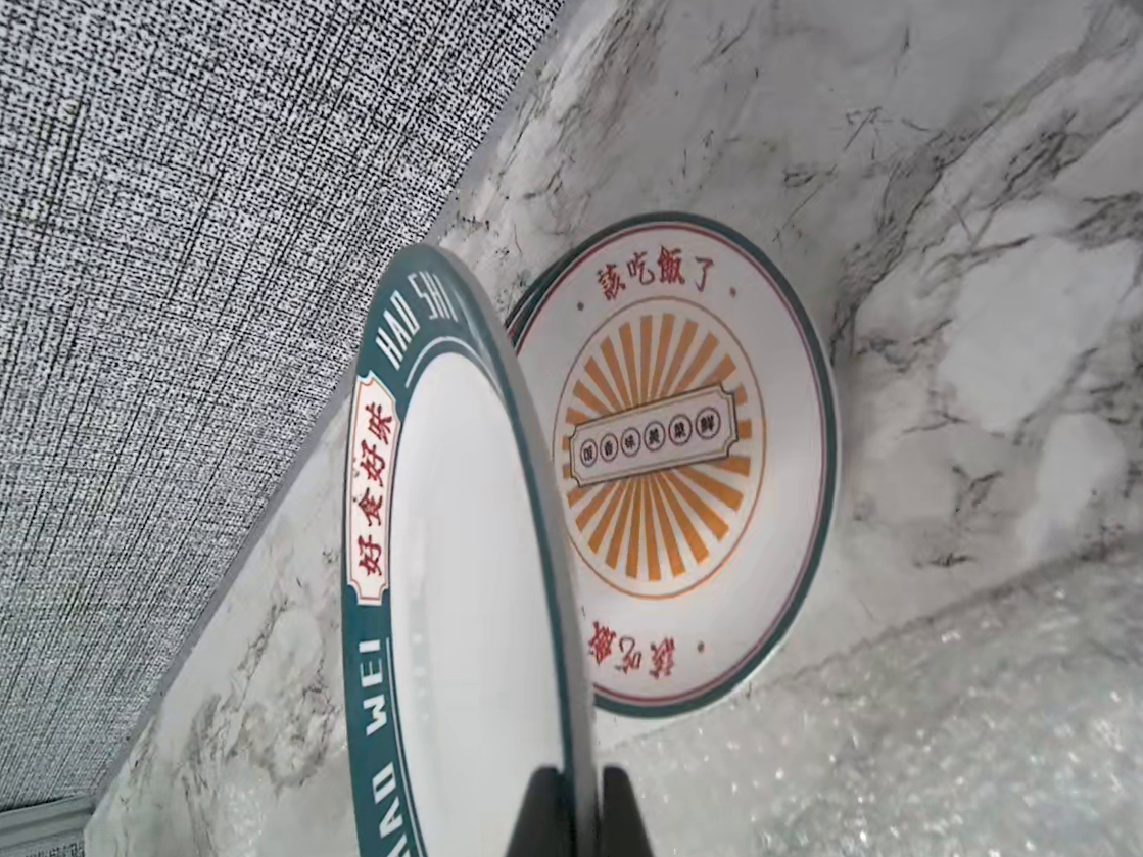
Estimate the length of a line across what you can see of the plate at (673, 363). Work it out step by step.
Real span ≈ 16.8 cm
Edges: (638, 217), (744, 679)
Span in the image = √((744 − 638)² + (679 − 217)²) = 474 px
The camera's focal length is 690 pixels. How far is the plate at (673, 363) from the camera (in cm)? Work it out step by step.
Distance from the camera = focal length × real span / span in the image = 690 × 16.8 / 474 = 24.5 cm
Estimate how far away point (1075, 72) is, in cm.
19.9
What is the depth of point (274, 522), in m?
0.541
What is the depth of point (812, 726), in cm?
23.3
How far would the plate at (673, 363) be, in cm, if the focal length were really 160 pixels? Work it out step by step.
Distance from the camera = focal length × real span / span in the image = 160 × 16.8 / 474 = 5.7 cm
